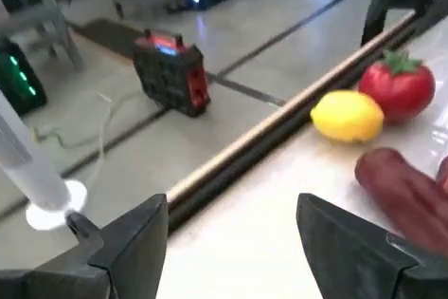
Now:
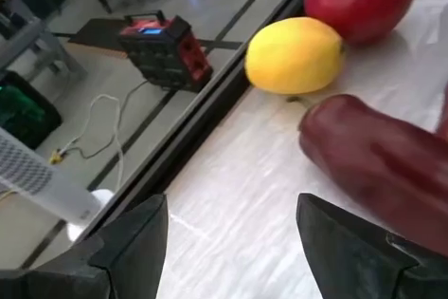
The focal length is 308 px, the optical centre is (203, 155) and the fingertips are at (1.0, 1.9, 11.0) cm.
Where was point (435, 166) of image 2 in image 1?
[438, 202]
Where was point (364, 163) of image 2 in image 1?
[399, 192]
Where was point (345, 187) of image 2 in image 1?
[380, 204]
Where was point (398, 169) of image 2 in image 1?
[419, 199]
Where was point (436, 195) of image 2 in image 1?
[437, 218]
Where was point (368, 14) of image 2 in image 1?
[402, 105]
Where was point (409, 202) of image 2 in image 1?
[421, 219]
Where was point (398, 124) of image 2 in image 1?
[420, 173]
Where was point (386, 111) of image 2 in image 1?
[414, 164]
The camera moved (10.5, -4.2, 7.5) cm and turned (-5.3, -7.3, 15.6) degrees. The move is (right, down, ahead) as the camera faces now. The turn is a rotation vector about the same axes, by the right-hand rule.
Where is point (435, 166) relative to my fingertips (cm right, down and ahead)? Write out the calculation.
In image 1: (438, 202)
Lens distortion: small
With the camera's turn undone = (438, 202) rotated by (5.3, 7.3, -15.6) degrees = (507, 99)
Parallax in x = 507 − 435 = 72 px
Pixels from centre = 507 − 203 = 304 px
Depth = (focal length × move right − pixels from centre × move ahead) ÷ parallax = (308 × 10.5 − 304 × 7.5) ÷ 72 = (3234 − 2280) ÷ 72 = 954 ÷ 72 = 13.2 cm
Right of the camera ≈ 10.1 cm
Down from the camera ≈ 0.5 cm
From the fingertips = (right, down, depth) − fingertips = (10.1, 0.5, 13.2) − (1.0, 1.9, 11.0) = (9.1, -1.4, 2.2) cm
Between the fingers? no
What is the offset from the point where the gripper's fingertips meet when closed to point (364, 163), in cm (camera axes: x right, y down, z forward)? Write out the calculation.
In image 1: (399, 192)
Lens distortion: small
With the camera's turn undone = (399, 192) rotated by (5.3, 7.3, -15.6) degrees = (458, 101)
Parallax in x = 458 − 364 = 94 px
Pixels from centre = 458 − 203 = 255 px
Depth = (focal length × move right − pixels from centre × move ahead) ÷ parallax = (308 × 10.5 − 255 × 7.5) ÷ 94 = (3234 − 1912.5) ÷ 94 = 1321.5 ÷ 94 = 14.1 cm
Right of the camera = (x − centre x) × depth ÷ focal length = (364 − 203) × 14.1 ÷ 308 = 7.4 cm
Down from the camera = (y − centre y) × depth ÷ focal length = (163 − 155) × 14.1 ÷ 308 = 0.4 cm
From the fingertips = (right, down, depth) − fingertips = (7.4, 0.4, 14.1) − (1.0, 1.9, 11.0) = (6.4, -1.5, 3.1) cm
Between the fingers? no
